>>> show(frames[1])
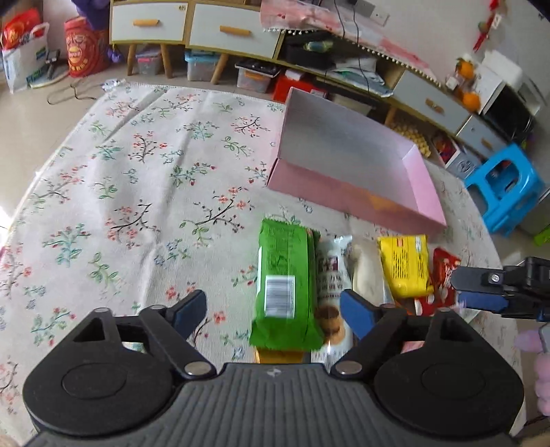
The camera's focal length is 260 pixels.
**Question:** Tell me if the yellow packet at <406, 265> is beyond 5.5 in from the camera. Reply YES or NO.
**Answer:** YES

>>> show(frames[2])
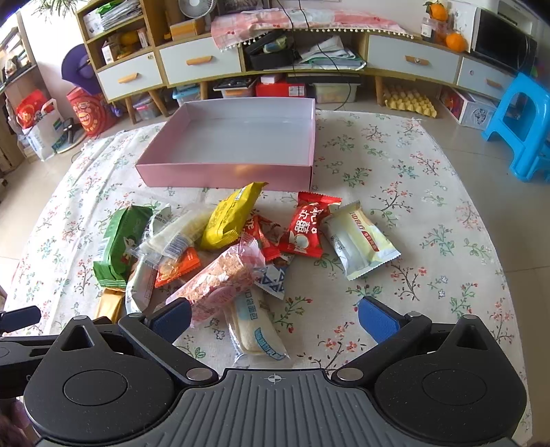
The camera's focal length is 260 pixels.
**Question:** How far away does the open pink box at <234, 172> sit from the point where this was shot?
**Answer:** 12.3 in

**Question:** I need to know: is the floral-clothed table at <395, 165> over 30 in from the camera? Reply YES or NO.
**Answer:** NO

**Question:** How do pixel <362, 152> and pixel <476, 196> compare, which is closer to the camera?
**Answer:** Pixel <362, 152>

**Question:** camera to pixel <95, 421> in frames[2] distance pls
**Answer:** 1.3 in

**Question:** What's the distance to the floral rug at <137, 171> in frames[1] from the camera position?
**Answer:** 9.9 in

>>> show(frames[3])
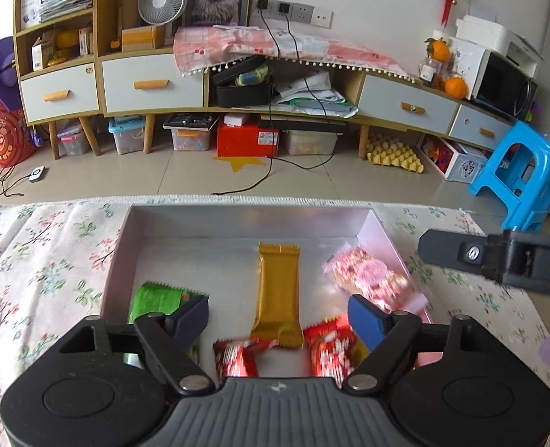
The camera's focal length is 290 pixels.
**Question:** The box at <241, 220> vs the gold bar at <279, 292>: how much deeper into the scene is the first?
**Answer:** 1.6 in

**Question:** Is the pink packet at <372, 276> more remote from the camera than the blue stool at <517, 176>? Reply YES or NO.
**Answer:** NO

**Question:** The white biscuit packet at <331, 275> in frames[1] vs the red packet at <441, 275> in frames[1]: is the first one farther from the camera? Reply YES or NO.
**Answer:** NO

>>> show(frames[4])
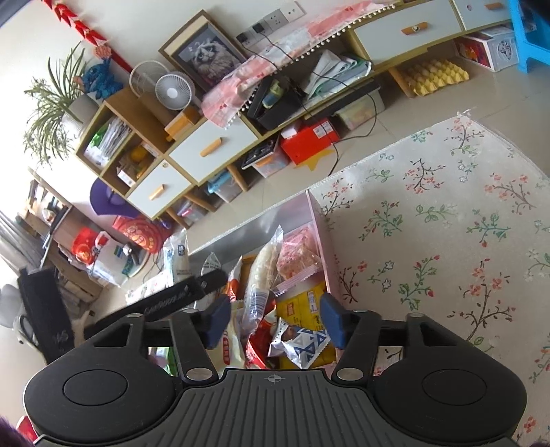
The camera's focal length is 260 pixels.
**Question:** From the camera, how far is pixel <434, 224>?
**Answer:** 8.3 in

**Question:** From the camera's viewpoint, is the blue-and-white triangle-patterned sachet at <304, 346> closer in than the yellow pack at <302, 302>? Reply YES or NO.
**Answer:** YES

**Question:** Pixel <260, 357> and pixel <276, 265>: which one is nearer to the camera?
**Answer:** Pixel <260, 357>

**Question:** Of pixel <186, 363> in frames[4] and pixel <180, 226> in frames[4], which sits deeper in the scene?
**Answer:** Pixel <180, 226> in frames[4]

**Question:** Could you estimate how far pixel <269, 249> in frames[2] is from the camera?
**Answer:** 9.8 in

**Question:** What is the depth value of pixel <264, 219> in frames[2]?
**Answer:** 10.8 in

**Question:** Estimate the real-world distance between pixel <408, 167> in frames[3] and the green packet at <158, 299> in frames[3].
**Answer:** 47.8 in

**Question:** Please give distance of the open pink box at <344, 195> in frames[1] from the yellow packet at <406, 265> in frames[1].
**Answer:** 4.0 in

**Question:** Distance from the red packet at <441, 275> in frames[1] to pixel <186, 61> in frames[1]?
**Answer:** 46.1 in

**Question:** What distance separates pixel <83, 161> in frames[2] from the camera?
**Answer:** 17.2 in

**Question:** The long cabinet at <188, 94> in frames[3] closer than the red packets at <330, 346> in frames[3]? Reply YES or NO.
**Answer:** NO

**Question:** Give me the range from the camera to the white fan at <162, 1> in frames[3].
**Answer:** 27.3 in

